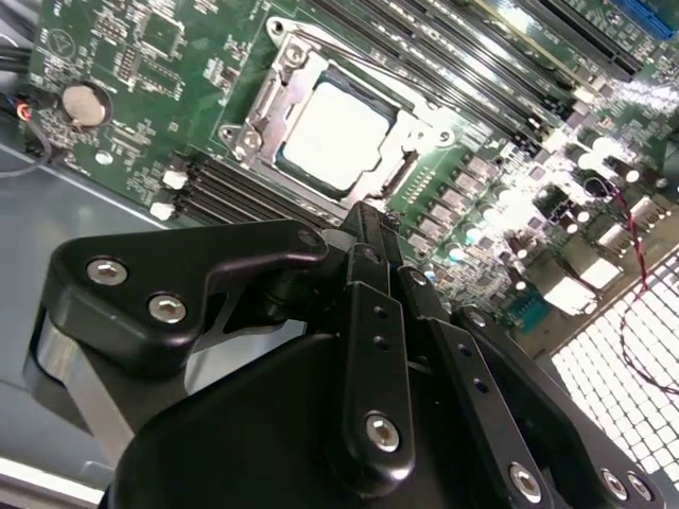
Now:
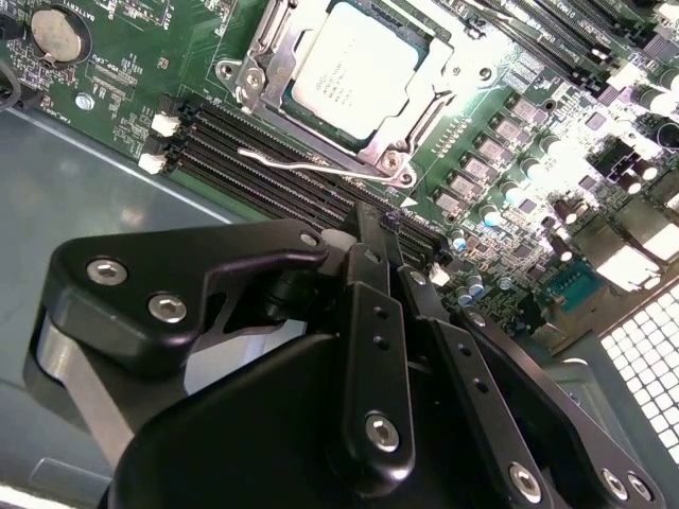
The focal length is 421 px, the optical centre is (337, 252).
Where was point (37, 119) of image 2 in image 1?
[62, 173]
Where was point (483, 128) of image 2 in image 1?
[445, 180]
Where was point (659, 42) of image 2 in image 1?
[577, 117]
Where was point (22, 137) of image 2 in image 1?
[48, 188]
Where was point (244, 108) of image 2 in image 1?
[242, 164]
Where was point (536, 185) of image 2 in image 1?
[492, 225]
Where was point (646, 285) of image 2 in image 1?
[586, 310]
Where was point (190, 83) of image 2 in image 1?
[196, 143]
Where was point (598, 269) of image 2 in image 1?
[545, 297]
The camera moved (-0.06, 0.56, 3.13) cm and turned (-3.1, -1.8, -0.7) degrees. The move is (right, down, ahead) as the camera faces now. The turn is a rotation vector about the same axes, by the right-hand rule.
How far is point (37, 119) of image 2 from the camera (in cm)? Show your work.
Match in image 1: (62, 173)
Lens distortion: small
With the camera's turn undone = (62, 173) rotated by (3.1, 1.8, 0.7) degrees = (79, 148)
Parallax in x = 79 - 37 = 42 px
Pixels from centre = 79 - 337 = -258 px
Depth = (focal length * move right - pixels from centre * move ahead) / parallax = (421 * (-0.06) - (-258) * 3.13) / 42 = (-25.26 - (-807.54)) / 42 = 782.28 / 42 = 18.6 cm
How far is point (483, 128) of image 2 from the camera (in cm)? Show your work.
Match in image 1: (445, 180)
Lens distortion: small
With the camera's turn undone = (445, 180) rotated by (3.1, 1.8, 0.7) degrees = (462, 157)
Parallax in y = 157 - 128 = 29 px
Pixels from centre = 157 - 252 = -95 px
Depth = (focal length * move down - pixels from centre * move ahead) / parallax = (421 * 0.56 - (-95) * 3.13) / 29 = (235.76 - (-297.35)) / 29 = 533.11 / 29 = 18.4 cm
